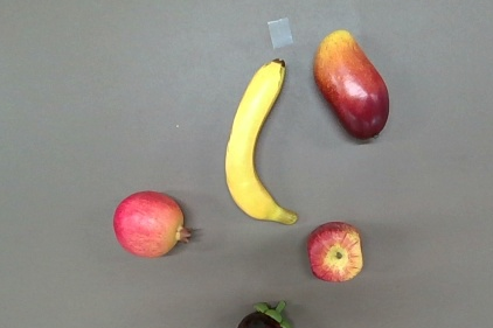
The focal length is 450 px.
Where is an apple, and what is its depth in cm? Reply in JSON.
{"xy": [333, 243], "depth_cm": 50.7}
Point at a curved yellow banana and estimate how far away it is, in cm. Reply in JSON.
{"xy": [250, 194], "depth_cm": 53.0}
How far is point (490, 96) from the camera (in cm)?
53.1
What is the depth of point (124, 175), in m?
0.554
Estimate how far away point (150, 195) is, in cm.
51.2
